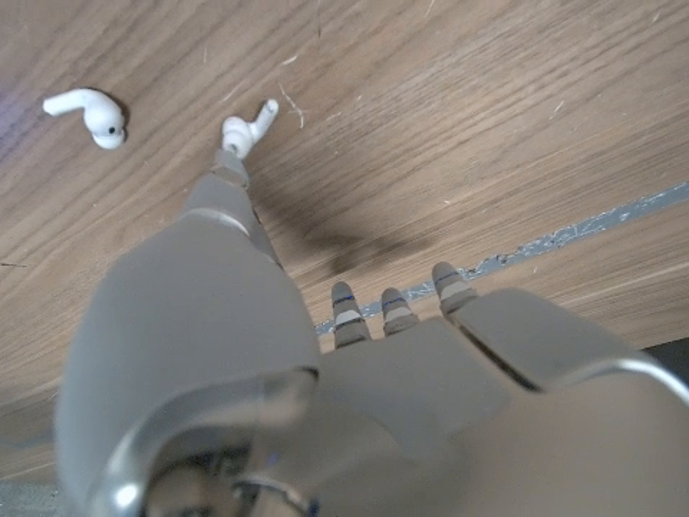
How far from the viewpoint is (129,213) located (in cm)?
17.9

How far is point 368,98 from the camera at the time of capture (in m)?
0.155

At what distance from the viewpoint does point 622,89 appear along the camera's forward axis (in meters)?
0.173

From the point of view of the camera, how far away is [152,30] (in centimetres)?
12.3

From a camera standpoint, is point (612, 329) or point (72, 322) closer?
point (72, 322)

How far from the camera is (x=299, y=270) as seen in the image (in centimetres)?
23.4

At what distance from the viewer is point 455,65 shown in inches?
5.96

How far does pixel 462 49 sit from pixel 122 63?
5.77 inches

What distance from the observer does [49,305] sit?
225 millimetres

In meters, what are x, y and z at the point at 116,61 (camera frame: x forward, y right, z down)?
(0.128, -0.096, -0.076)

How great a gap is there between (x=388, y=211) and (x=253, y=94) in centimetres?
10.1

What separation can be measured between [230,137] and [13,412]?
1.489 feet

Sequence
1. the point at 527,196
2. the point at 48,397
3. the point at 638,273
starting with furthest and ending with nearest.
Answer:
1. the point at 48,397
2. the point at 638,273
3. the point at 527,196

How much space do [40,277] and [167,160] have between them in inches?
5.51

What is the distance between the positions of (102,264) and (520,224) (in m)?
0.287

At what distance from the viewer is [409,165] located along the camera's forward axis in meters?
0.185

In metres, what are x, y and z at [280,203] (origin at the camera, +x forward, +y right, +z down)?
(0.190, -0.039, -0.030)

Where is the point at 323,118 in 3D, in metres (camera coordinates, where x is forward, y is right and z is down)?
(0.158, -0.011, -0.063)

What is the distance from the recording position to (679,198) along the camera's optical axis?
0.235m

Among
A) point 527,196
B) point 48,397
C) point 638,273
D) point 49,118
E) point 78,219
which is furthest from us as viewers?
point 48,397

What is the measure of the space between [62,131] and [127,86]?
42 millimetres

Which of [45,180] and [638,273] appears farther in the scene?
[638,273]
